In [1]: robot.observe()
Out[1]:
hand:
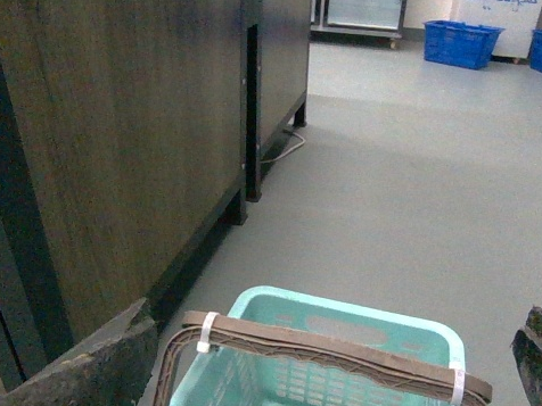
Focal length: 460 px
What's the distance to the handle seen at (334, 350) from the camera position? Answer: Approx. 364 mm.
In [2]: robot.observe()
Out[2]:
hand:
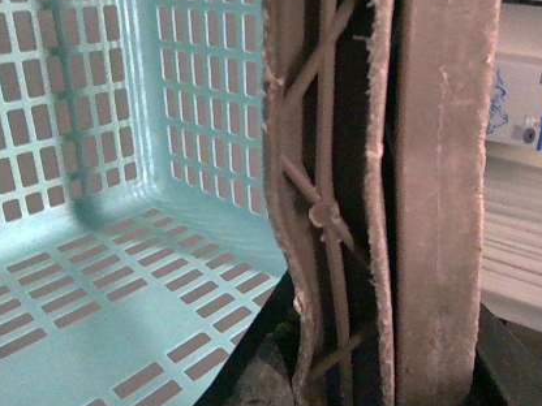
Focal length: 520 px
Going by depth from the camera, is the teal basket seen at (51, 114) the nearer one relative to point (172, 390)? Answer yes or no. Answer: No.
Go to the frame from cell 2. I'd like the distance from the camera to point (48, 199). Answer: Approx. 359 mm.
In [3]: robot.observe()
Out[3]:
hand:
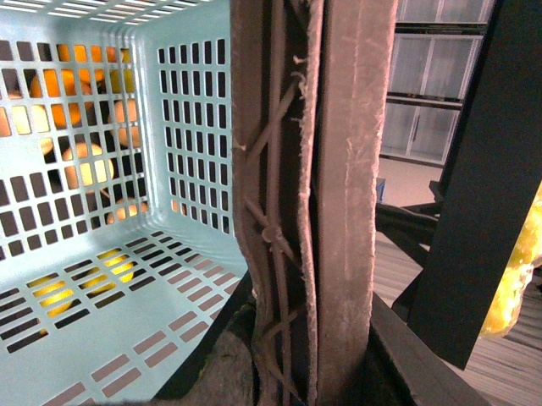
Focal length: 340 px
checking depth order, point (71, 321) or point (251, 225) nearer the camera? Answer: Point (251, 225).
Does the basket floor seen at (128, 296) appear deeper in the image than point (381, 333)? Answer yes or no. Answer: Yes.
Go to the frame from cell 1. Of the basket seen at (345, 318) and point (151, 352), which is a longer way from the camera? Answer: The basket seen at (345, 318).
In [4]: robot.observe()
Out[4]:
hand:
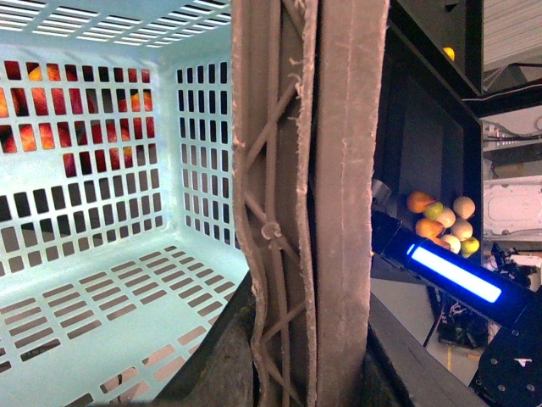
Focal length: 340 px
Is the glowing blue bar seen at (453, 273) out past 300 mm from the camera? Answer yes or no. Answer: Yes.
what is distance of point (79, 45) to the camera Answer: Approx. 281 mm.
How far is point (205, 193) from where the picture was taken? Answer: Approx. 365 mm.
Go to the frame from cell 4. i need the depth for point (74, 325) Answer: Approx. 284 mm.
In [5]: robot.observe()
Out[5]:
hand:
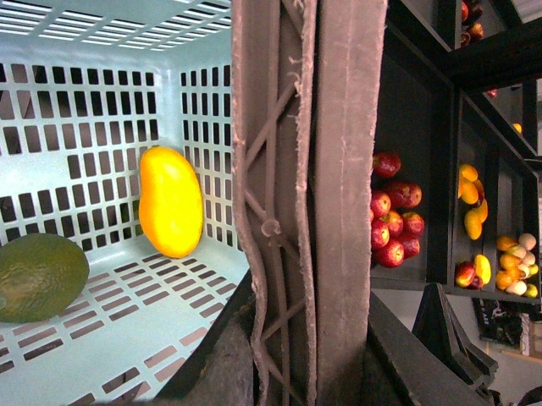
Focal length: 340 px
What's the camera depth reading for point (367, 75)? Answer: Approx. 68 mm.
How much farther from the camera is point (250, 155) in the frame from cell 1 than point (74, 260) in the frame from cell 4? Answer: 801 mm.
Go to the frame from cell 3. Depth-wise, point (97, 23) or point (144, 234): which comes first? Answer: Point (97, 23).
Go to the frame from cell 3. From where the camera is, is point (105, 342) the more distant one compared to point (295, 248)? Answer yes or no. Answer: Yes.
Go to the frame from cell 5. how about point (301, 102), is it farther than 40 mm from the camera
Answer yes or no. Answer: Yes.
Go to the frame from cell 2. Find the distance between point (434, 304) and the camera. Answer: Approx. 72 mm.
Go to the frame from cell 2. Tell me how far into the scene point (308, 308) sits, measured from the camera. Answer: Approx. 78 mm.
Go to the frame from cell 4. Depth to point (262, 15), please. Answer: Approx. 71 mm.
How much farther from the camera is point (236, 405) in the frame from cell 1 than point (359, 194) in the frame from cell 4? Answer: 485 mm.
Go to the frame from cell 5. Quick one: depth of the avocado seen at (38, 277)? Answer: Approx. 232 mm.
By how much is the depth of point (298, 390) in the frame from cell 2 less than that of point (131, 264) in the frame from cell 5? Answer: 253 mm.
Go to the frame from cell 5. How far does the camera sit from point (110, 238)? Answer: Approx. 331 mm.
